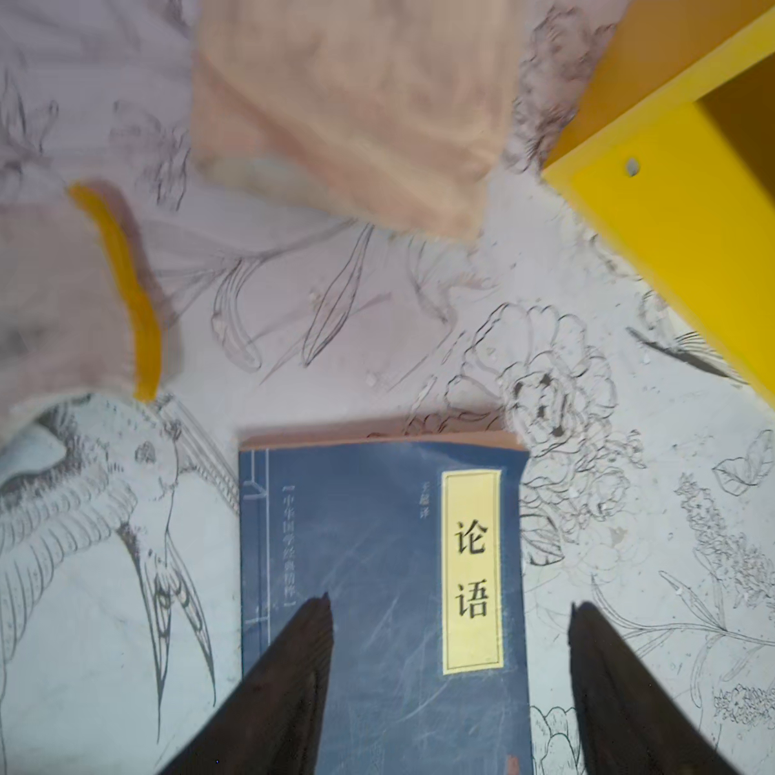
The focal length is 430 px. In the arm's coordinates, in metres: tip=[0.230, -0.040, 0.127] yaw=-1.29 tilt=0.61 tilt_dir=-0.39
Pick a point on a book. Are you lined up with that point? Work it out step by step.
Book: at (380, 523)
Spot straight below the gripper: (347, 501)
Offset right in the image ≈ 0.014 m
Offset up in the image ≈ -0.011 m
Image right, in the arm's axes = (cos(yaw), sin(yaw)) = (cos(-1.29), sin(-1.29)) = (0.277, -0.961)
Image up, in the arm's axes = (-sin(yaw), cos(yaw)) = (0.961, 0.277)
Move = offset right * image right + offset up * image up = 0.014 * (0.277, -0.961) + (-0.011) * (0.961, 0.277) = (-0.007, -0.017) m
Target = tip + move = (0.230, -0.040) + (-0.007, -0.017) = (0.223, -0.057) m
Length of the move = sqrt((-0.007)^2 + (-0.017)^2) = 0.018 m
Lined up (within 0.02 m)? 0.018 < 0.02, so yes
